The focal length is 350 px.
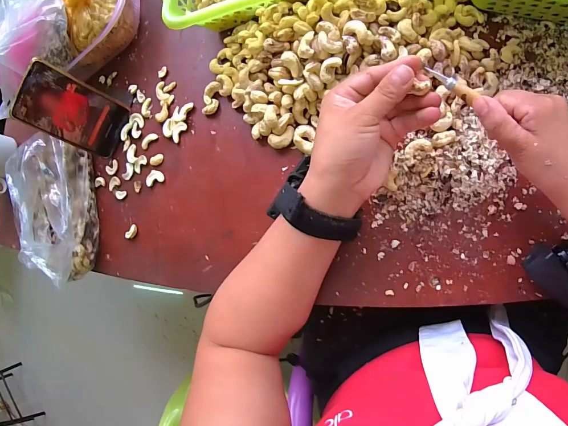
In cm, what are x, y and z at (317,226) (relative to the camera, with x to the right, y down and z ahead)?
(2.5, 1.0, 26.5)

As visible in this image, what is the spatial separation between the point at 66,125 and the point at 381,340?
466 mm

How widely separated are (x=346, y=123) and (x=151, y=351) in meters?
1.097

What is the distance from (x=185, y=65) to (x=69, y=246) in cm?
26.8

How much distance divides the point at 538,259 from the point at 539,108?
0.132 metres

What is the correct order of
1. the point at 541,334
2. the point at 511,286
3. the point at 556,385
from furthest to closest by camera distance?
the point at 541,334 > the point at 511,286 > the point at 556,385

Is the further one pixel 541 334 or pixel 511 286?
pixel 541 334

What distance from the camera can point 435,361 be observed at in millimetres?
252

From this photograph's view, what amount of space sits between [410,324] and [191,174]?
0.300 meters

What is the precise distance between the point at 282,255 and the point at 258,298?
0.145 feet

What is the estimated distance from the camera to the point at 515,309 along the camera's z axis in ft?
1.151

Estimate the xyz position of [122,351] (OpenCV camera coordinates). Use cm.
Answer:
(-59.1, 48.6, 107.7)

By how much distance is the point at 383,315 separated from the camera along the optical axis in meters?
0.373

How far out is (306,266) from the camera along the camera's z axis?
0.283 metres

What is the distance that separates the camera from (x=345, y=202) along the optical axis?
263mm

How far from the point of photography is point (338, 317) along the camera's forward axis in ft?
1.314

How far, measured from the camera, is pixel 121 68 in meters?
0.463

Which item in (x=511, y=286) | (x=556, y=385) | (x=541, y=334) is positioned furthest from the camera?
(x=541, y=334)

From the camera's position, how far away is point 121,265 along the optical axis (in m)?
0.434

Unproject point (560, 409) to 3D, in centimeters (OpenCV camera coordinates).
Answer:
(17.7, 14.7, 15.8)

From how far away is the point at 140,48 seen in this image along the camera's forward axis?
455 mm

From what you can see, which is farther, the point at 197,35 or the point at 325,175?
the point at 197,35
